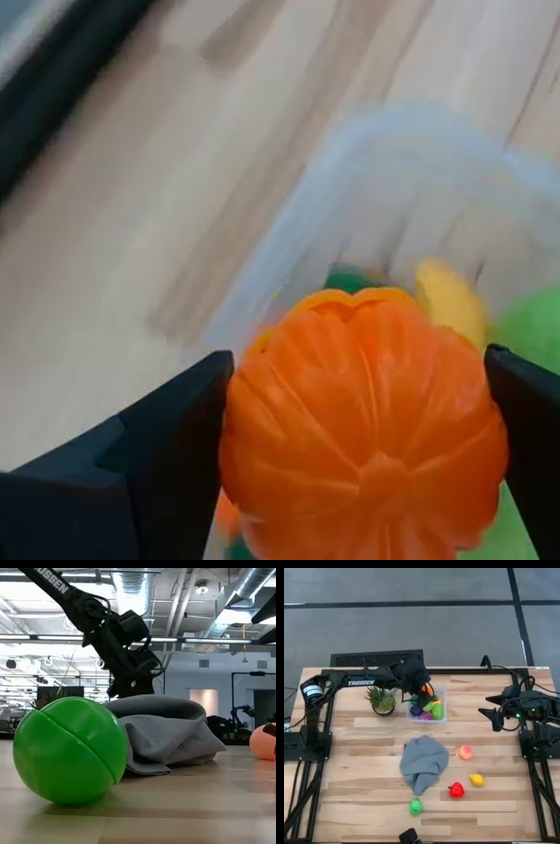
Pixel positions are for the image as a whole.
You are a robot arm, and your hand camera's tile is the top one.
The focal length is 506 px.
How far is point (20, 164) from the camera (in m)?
0.198
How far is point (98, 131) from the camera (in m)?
0.210
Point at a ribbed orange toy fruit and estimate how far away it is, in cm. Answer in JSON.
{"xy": [367, 428], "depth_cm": 7.5}
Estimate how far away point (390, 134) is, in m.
0.224
